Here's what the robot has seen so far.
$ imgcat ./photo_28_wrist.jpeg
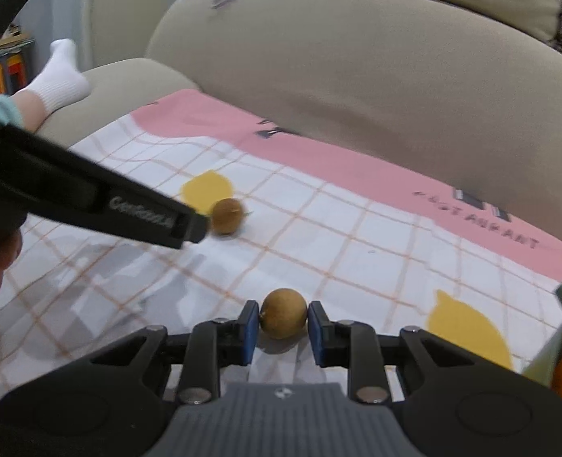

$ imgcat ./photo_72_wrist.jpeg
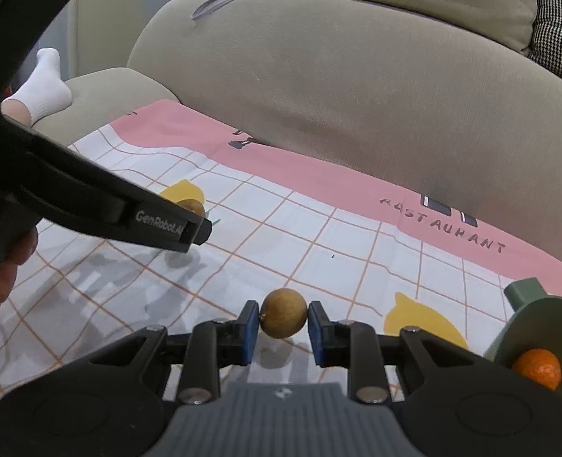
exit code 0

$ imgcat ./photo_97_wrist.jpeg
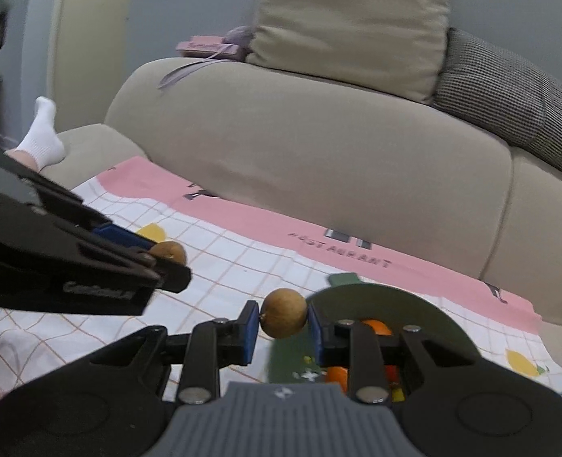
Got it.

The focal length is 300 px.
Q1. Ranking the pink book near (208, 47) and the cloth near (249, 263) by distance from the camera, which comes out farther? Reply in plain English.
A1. The pink book, by depth.

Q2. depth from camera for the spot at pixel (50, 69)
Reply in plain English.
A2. 1.302 metres from the camera.

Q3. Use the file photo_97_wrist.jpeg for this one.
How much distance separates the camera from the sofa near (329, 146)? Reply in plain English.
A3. It's about 0.531 metres away.

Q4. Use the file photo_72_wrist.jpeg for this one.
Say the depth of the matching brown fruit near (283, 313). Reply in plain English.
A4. Depth: 0.131 metres.

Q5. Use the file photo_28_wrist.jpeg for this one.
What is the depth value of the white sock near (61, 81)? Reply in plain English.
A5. 0.333 metres or so.

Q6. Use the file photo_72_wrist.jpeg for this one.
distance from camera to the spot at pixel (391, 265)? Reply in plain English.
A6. I'd say 0.243 metres.

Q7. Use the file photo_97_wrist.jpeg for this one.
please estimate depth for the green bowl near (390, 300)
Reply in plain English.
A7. About 0.269 metres from the camera.

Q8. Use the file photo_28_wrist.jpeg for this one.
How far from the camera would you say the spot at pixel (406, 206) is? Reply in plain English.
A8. It's roughly 0.284 metres from the lens.

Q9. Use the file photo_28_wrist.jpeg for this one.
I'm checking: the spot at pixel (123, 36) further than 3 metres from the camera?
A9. no

